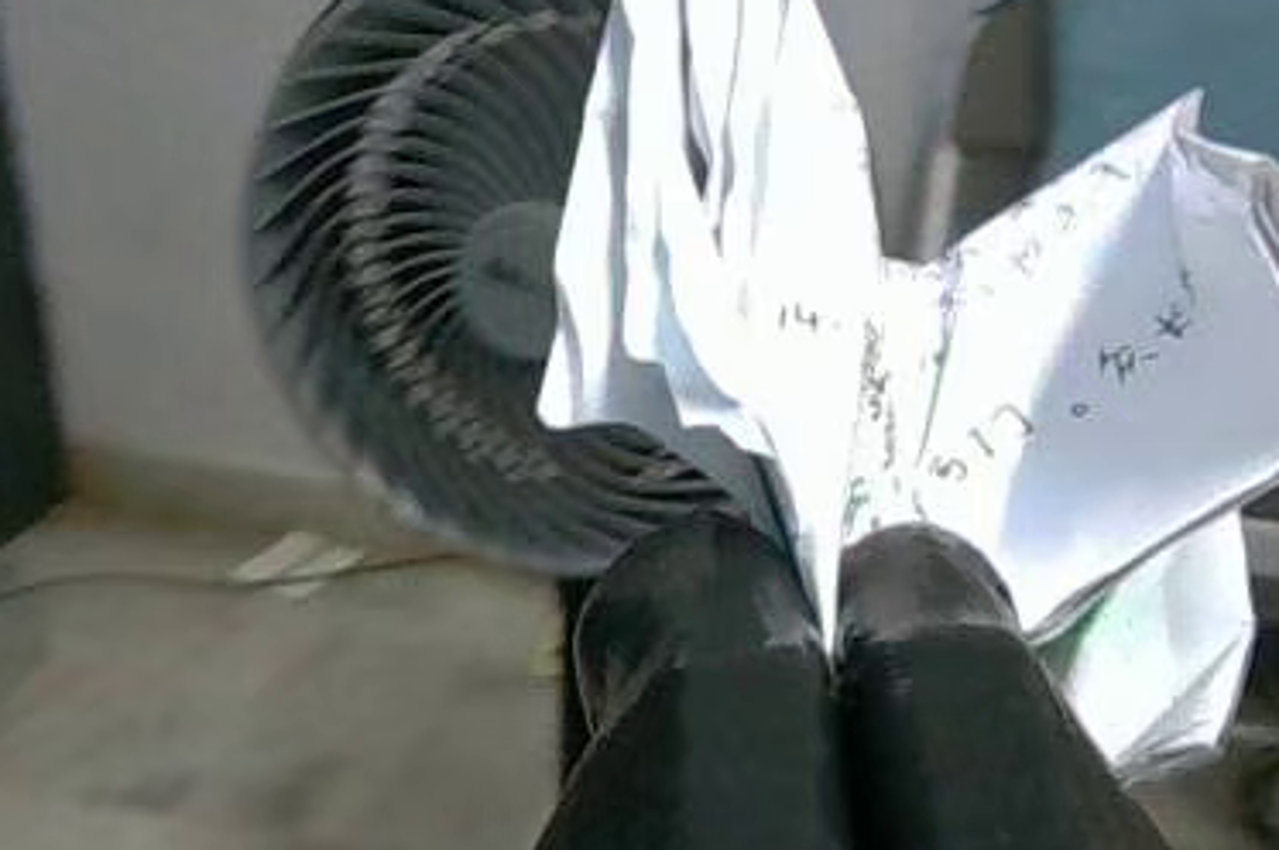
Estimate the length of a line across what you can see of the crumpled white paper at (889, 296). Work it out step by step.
True size ~ 6.2 cm
Endpoints: (583, 128), (1254, 496)
Size in pixels = sqrt((1254 - 583)**2 + (496 - 128)**2) = 765 px
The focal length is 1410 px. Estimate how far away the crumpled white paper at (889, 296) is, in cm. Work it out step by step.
Depth = focal length * true size / size in pixels = 1410 * 6.2 / 765 = 11.4 cm
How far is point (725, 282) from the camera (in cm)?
9.8
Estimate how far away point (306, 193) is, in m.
0.51
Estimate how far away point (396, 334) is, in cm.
53.1
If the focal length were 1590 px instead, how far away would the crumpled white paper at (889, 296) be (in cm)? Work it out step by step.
Depth = focal length * true size / size in pixels = 1590 * 6.2 / 765 = 12.9 cm
